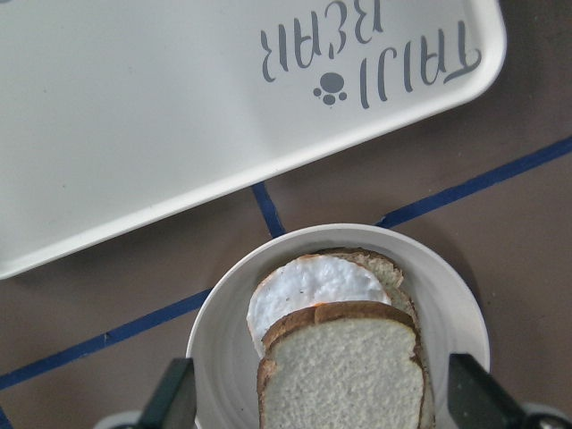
1. Could you tell me the side and height adjustment to line the gripper up with the bread near (344, 371)?
(A) right: 0.022 meters / down: 0.045 meters
(B) left: 0.022 meters / up: 0.045 meters
(C) left: 0.022 meters / down: 0.045 meters
(D) right: 0.022 meters / up: 0.045 meters
A
2. From fingertips to the fried egg near (303, 286), what's the distance?
(A) 0.025 meters
(B) 0.063 meters
(C) 0.039 meters
(D) 0.100 meters
D
3. How far should I advance the hand so its fingertips are level with the bread near (344, 371)?
(A) 0.083 meters
(B) 0.042 meters
(C) 0.021 meters
A
